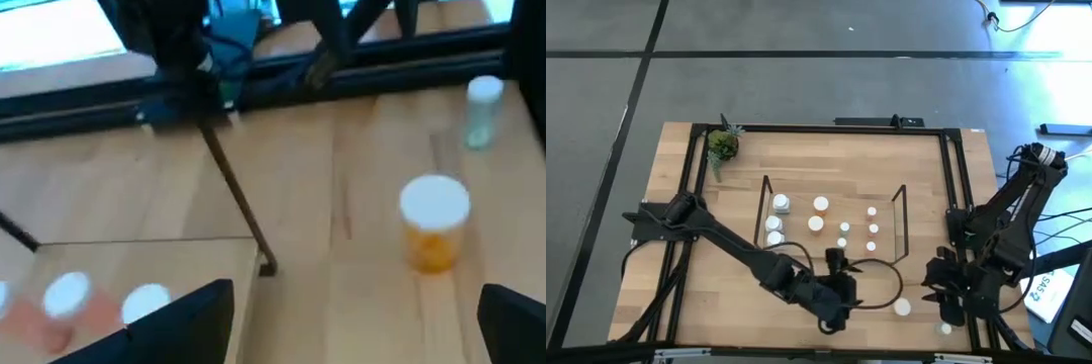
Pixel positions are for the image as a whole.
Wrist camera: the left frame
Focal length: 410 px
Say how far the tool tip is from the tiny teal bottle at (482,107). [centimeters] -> 28.6
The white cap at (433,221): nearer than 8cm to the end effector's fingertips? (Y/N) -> N
